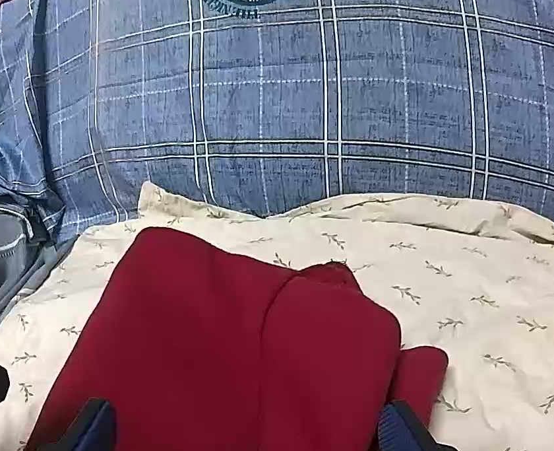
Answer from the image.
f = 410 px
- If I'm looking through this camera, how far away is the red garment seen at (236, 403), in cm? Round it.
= 18
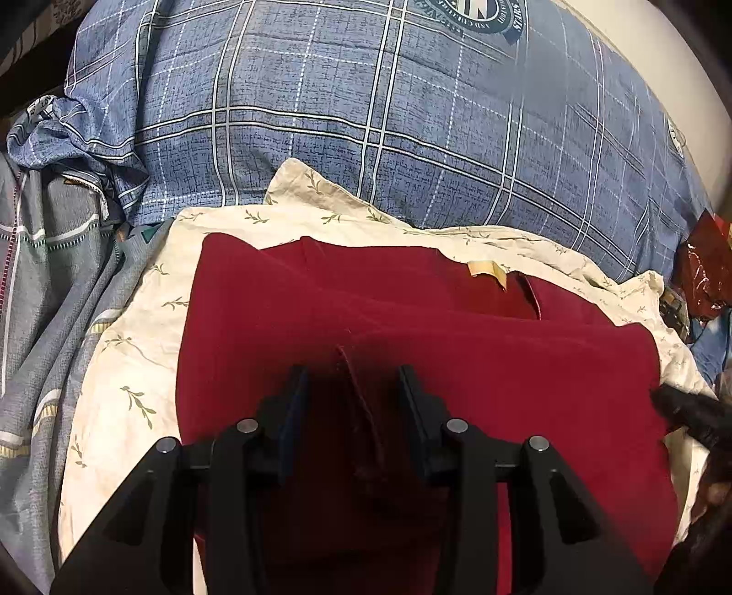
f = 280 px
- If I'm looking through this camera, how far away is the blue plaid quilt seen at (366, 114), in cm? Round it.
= 22
